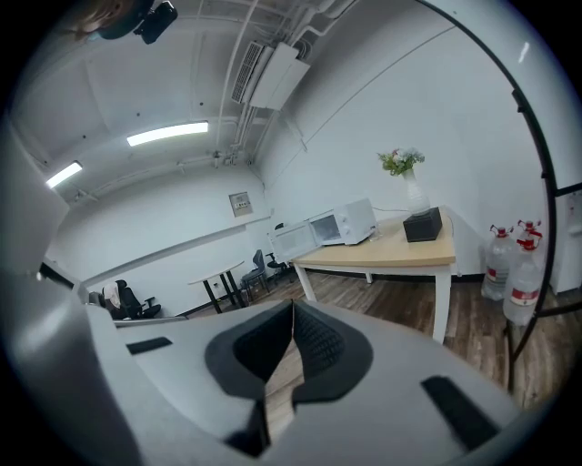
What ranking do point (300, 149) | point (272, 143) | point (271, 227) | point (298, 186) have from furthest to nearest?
point (271, 227) → point (272, 143) → point (298, 186) → point (300, 149)

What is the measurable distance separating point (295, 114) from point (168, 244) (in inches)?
136.40

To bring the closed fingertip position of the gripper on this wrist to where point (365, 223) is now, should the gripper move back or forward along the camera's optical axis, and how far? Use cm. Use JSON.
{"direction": "forward", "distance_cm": 73.1}

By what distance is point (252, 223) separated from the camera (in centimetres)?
329.6

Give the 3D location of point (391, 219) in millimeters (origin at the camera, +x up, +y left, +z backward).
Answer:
(127, -907, -1118)

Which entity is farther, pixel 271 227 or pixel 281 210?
pixel 271 227

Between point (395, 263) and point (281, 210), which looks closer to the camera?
point (395, 263)

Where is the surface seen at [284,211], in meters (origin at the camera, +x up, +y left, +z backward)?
(0.484, 0.211, -3.009)

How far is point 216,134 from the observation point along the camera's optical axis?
1968 millimetres

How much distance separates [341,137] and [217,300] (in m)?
3.70

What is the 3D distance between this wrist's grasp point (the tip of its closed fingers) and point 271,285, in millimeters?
2989

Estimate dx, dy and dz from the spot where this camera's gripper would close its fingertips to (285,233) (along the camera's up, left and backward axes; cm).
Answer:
(5.3, 5.3, -95.5)

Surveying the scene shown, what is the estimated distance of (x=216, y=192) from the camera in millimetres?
2922

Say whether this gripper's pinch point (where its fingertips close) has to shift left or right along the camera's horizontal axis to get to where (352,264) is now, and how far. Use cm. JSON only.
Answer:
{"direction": "right", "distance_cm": 27.5}

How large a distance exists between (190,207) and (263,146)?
2.18 m

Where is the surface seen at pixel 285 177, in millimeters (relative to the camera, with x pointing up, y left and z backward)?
(1097, 152, -2601)

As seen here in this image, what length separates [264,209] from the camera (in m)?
3.49

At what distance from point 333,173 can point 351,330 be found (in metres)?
1.91

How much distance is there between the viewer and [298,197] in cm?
245.8

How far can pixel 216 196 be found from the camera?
2.92 metres

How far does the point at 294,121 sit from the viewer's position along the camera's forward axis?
1.97m

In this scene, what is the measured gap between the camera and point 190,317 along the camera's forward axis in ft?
7.35

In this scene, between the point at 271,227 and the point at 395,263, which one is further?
the point at 271,227

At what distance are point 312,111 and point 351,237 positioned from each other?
6.494 ft

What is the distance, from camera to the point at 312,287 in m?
2.15

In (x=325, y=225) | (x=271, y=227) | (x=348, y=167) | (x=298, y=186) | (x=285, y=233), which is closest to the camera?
(x=285, y=233)

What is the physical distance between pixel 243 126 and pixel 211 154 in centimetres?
100.2
